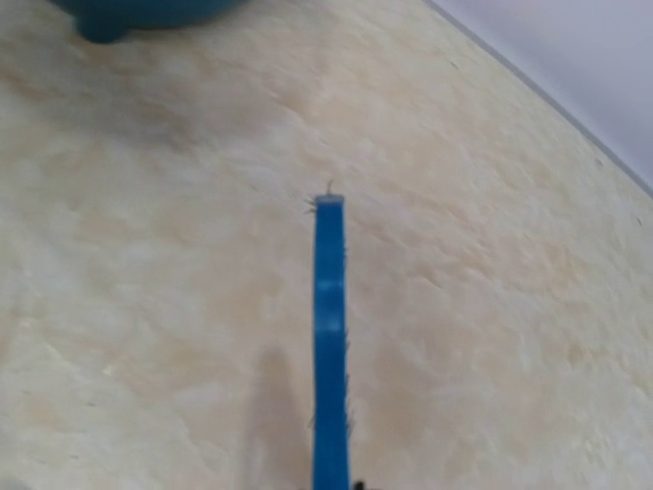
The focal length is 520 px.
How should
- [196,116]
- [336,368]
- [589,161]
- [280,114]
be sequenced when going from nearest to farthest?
[336,368], [196,116], [280,114], [589,161]

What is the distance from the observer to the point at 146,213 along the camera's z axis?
0.28m

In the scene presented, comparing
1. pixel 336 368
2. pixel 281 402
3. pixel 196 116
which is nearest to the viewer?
pixel 336 368

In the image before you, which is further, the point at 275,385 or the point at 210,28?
the point at 210,28

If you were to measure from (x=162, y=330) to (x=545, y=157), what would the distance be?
1.172ft

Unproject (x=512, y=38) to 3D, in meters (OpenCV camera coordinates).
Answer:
(0.193, -0.209, 0.487)

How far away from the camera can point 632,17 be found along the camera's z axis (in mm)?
412

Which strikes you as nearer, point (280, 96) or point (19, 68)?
point (19, 68)

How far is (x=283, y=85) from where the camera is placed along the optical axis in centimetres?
35.6

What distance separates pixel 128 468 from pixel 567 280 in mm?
339

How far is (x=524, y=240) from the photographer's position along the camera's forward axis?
0.39 metres

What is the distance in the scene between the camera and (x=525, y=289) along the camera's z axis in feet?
1.21

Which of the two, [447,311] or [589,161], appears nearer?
[447,311]

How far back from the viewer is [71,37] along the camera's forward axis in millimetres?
307

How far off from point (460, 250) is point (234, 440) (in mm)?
201

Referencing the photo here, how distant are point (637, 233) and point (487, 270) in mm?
212

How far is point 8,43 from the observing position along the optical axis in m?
0.29

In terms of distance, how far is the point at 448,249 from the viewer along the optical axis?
353 millimetres

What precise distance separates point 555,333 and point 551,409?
2.30 inches

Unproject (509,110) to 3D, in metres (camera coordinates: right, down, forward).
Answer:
(0.170, -0.122, 0.449)

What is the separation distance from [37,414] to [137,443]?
4.9 centimetres

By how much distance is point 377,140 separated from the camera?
14.52 inches

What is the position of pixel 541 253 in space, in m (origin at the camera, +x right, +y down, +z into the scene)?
(0.172, 0.007, 0.389)
